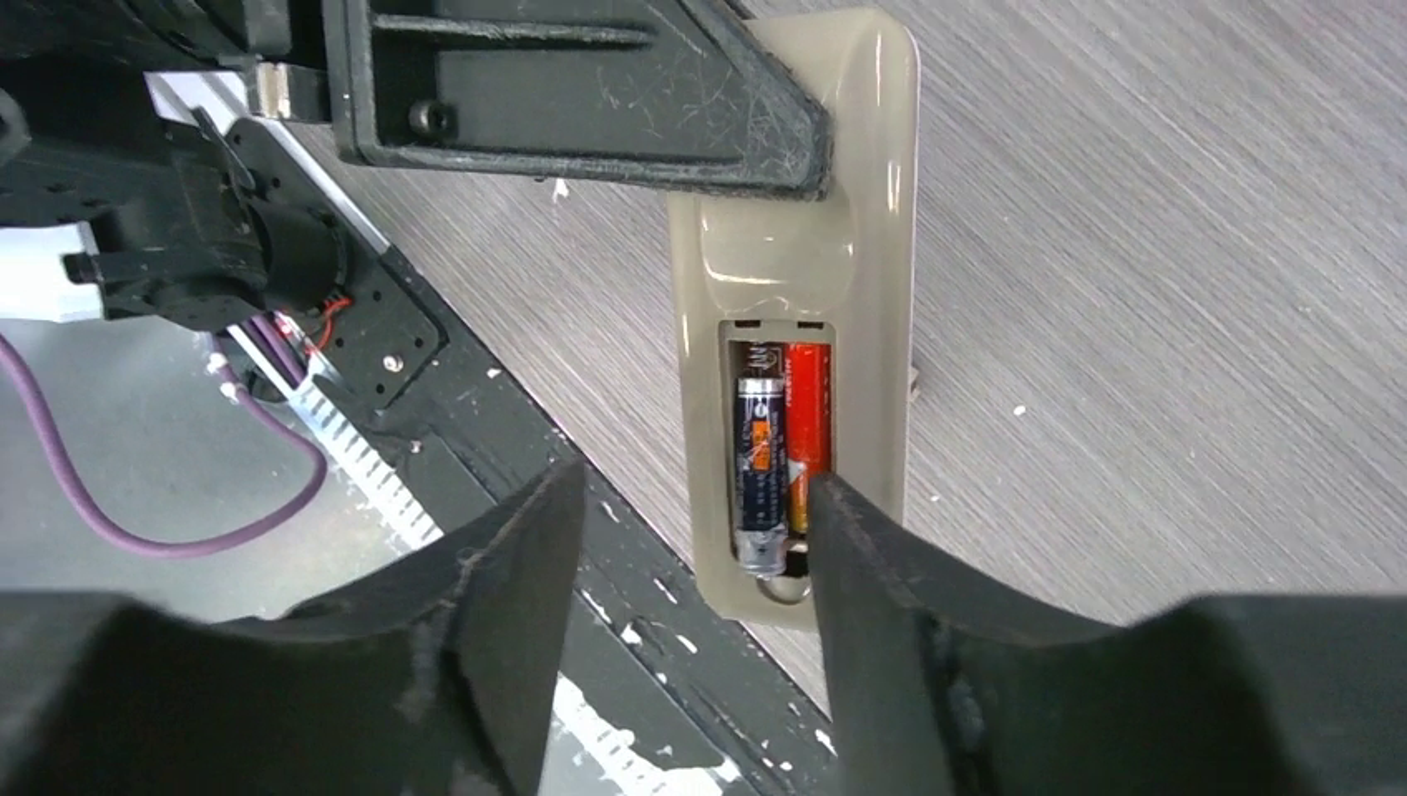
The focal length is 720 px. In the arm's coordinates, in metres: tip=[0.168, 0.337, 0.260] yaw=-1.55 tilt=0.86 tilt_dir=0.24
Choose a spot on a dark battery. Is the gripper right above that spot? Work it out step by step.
Dark battery: pixel (759, 438)
Where the gripper would land: (702, 475)
Error right in the image ≈ 0.012 m
Error up in the image ≈ 0.009 m
Image right, in the arm's axes = (cos(yaw), sin(yaw)) = (cos(-1.55), sin(-1.55)) = (0.021, -1.000)
Image up, in the arm's axes = (-sin(yaw), cos(yaw)) = (1.000, 0.021)
Move = error right × image right + error up × image up = 0.012 × (0.021, -1.000) + 0.009 × (1.000, 0.021) = (0.009, -0.012) m
New position = tip + move = (0.168, 0.337) + (0.009, -0.012) = (0.177, 0.325) m
Length of the move = √(0.009² + (-0.012)²) = 0.015 m
Lined up (within 0.02 m)? 0.015 < 0.02, so yes
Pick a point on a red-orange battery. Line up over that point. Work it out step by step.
Red-orange battery: pixel (808, 355)
Where the gripper would land: (702, 475)
Error right in the image ≈ 0.024 m
Error up in the image ≈ 0.026 m
Image right, in the arm's axes = (cos(yaw), sin(yaw)) = (cos(-1.55), sin(-1.55)) = (0.021, -1.000)
Image up, in the arm's axes = (-sin(yaw), cos(yaw)) = (1.000, 0.021)
Move = error right × image right + error up × image up = 0.024 × (0.021, -1.000) + 0.026 × (1.000, 0.021) = (0.027, -0.023) m
New position = tip + move = (0.168, 0.337) + (0.027, -0.023) = (0.195, 0.314) m
Length of the move = √(0.027² + (-0.023)²) = 0.035 m
Lined up already (within 0.02 m)? 0.035 ≥ 0.02, so no
